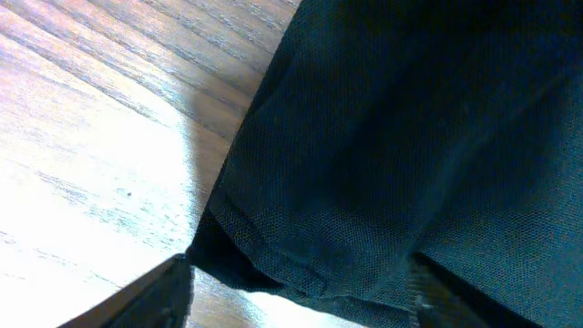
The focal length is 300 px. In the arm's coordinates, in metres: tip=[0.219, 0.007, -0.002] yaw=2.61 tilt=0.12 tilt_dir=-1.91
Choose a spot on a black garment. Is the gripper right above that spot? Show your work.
Black garment: pixel (405, 153)
Spot straight below the gripper: (291, 268)
Error right in the picture ≈ 0.033 m
Error up in the picture ≈ 0.038 m
Picture right, in the arm's axes = (cos(yaw), sin(yaw)) = (cos(2.61), sin(2.61)) = (-0.862, 0.507)
Picture up, in the arm's axes = (-sin(yaw), cos(yaw)) = (-0.507, -0.862)
Move = error right · picture right + error up · picture up = 0.033 · (-0.862, 0.507) + 0.038 · (-0.507, -0.862) = (-0.048, -0.016) m
Target = tip + move = (0.219, 0.007) + (-0.048, -0.016) = (0.171, -0.009) m
Distance to move = √((-0.048)² + (-0.016)²) = 0.051 m
Lined up (within 0.02 m)? 0.051 ≥ 0.02, so no
